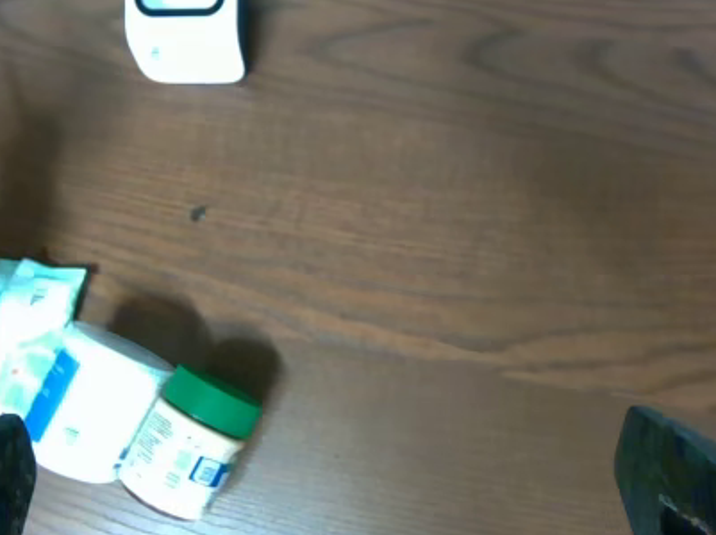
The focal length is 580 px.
gripper has to go right for the green lid near [209, 402]? (yes/no)
no
How far ahead, along the approach direction, is the green lid near [209, 402] from the gripper fingers in centimeters?
22.8 cm along the approach axis.
